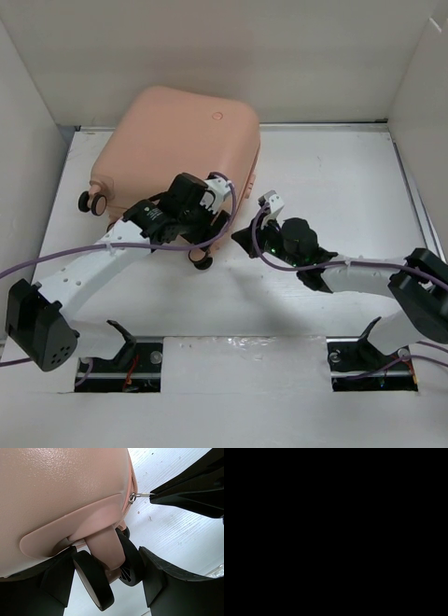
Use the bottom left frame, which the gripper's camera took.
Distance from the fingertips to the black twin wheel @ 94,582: 2.2 in.
